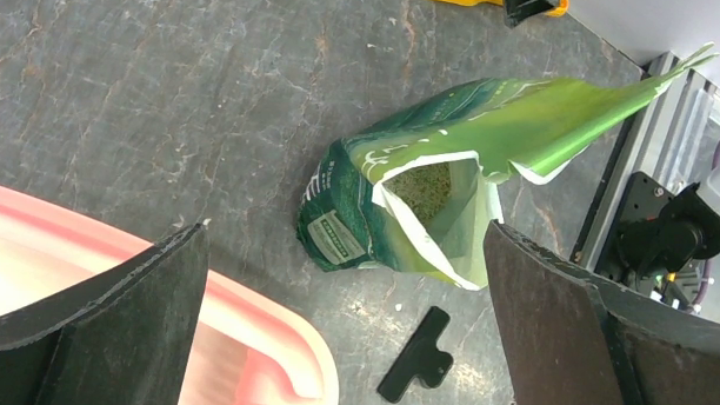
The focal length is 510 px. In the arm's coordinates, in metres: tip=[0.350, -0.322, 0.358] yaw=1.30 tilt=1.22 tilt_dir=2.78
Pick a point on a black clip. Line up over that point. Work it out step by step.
Black clip: pixel (417, 354)
Going straight down, the gripper lands at: (263, 301)
Gap right in the image ≈ 0.157 m
Gap up in the image ≈ -0.042 m
Image right, in the arm's axes = (cos(yaw), sin(yaw)) = (cos(1.30), sin(1.30)) = (0.267, 0.964)
Image up, in the arm's axes = (-sin(yaw), cos(yaw)) = (-0.964, 0.267)
Move = gap right * image right + gap up * image up = 0.157 * (0.267, 0.964) + (-0.042) * (-0.964, 0.267) = (0.082, 0.140) m
Target = tip + move = (0.350, -0.322) + (0.082, 0.140) = (0.432, -0.182) m
Length of the move = sqrt(0.082^2 + 0.140^2) = 0.162 m
Lined up already (within 0.02 m)? 0.162 >= 0.02, so no
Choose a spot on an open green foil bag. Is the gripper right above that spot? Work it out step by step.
Open green foil bag: pixel (505, 121)
Going straight down, the gripper lands at: (263, 301)
Gap right in the image ≈ 0.141 m
Gap up in the image ≈ 0.108 m
Image right, in the arm's axes = (cos(yaw), sin(yaw)) = (cos(1.30), sin(1.30)) = (0.267, 0.964)
Image up, in the arm's axes = (-sin(yaw), cos(yaw)) = (-0.964, 0.267)
Move = gap right * image right + gap up * image up = 0.141 * (0.267, 0.964) + 0.108 * (-0.964, 0.267) = (-0.066, 0.165) m
Target = tip + move = (0.350, -0.322) + (-0.066, 0.165) = (0.284, -0.157) m
Length of the move = sqrt((-0.066)^2 + 0.165^2) = 0.178 m
Lined up (within 0.02 m)? 0.178 >= 0.02, so no
